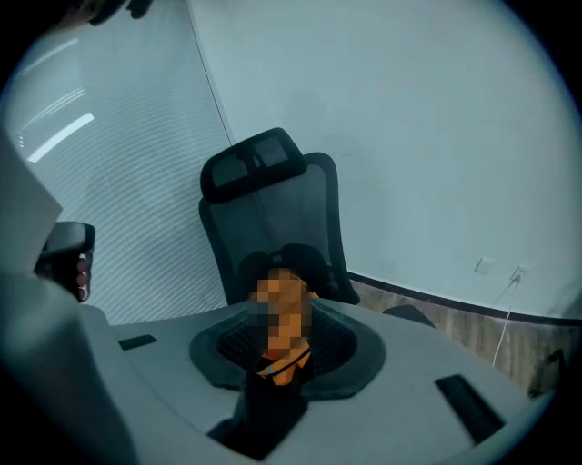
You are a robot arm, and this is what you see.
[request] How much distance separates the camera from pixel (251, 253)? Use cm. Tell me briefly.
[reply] Roughly 46.3 centimetres.
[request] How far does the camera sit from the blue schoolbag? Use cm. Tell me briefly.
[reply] I don't see a blue schoolbag.
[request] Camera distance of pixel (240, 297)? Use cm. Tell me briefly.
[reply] About 45.3 centimetres.
